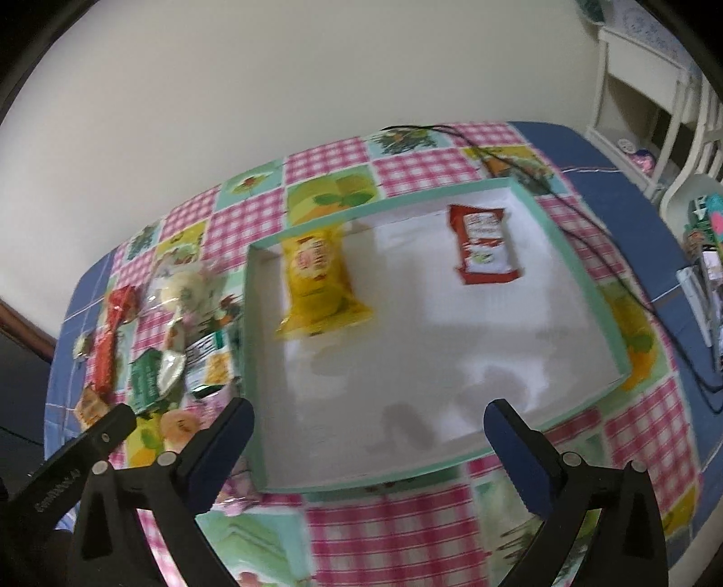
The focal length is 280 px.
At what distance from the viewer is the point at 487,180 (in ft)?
0.804

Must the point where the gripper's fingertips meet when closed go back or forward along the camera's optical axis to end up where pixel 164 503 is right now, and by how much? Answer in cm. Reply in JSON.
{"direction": "back", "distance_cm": 8.7}

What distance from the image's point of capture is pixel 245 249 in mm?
297

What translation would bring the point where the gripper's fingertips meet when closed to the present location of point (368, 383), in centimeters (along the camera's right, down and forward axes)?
(0.0, 1.2, 7.5)

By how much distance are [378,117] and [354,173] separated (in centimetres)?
14.0

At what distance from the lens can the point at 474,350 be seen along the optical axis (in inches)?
7.85

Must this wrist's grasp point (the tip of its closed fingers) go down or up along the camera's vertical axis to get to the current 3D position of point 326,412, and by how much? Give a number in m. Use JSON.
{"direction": "down", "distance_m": 0.035}

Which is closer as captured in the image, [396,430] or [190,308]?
[396,430]

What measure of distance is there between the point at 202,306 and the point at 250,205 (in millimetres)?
158

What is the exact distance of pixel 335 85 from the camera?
0.985 ft

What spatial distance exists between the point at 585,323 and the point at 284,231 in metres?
0.292

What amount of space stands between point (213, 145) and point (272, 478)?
466 millimetres

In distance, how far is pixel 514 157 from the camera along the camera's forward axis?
0.297 meters

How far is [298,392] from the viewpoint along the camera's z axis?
8.30 inches

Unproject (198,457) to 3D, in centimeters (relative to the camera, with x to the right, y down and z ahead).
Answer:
(-5.1, 4.2, 6.5)

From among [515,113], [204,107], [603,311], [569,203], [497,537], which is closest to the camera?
[497,537]

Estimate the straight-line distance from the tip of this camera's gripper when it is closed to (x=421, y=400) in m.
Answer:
0.077

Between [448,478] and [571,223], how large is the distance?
29.0cm

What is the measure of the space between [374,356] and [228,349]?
0.401 ft

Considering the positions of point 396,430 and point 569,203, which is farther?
point 569,203

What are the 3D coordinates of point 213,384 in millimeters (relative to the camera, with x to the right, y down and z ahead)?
(-128, 55, 202)

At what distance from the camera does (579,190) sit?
0.259 m

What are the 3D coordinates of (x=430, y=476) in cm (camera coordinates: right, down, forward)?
(4.4, 11.0, 16.8)

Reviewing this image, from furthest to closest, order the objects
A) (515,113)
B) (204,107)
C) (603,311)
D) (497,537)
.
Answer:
(515,113) > (204,107) > (603,311) > (497,537)

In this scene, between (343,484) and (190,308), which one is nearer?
(343,484)

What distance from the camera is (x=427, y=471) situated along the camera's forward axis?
145mm

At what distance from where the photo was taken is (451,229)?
0.254 meters
